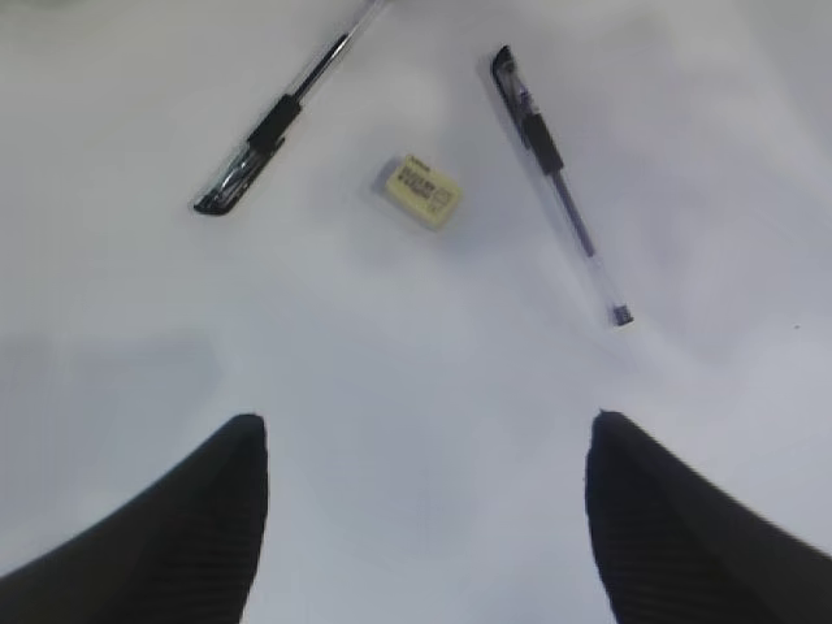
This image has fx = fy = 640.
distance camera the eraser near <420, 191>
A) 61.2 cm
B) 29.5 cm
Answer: B) 29.5 cm
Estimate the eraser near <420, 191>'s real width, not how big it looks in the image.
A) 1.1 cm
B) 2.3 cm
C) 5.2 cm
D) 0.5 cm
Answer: B) 2.3 cm
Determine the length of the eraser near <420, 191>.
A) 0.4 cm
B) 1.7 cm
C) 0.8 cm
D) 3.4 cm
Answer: D) 3.4 cm
